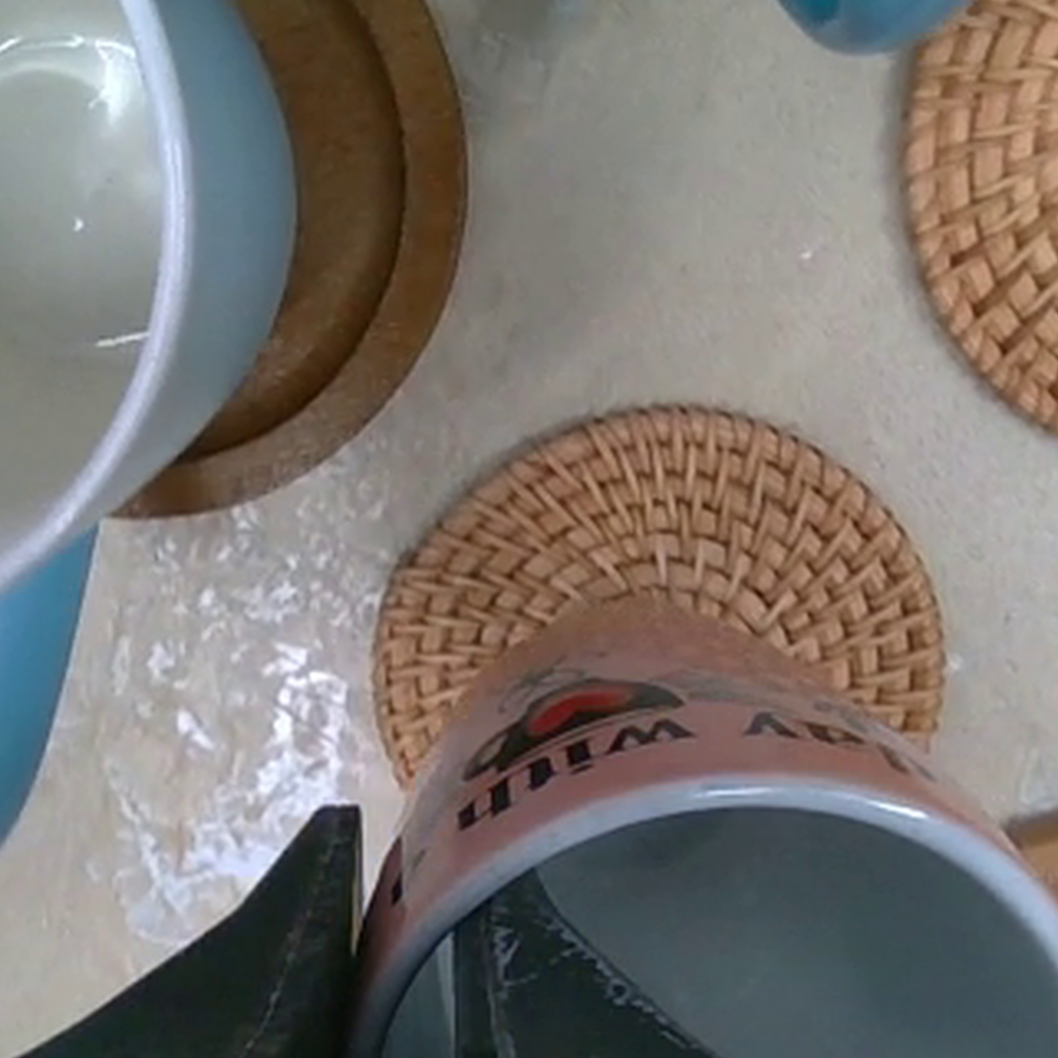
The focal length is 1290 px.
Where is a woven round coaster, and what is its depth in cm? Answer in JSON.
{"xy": [706, 512], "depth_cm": 21.9}
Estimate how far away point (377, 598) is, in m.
0.230
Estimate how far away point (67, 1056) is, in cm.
7.8
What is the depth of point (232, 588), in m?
0.231
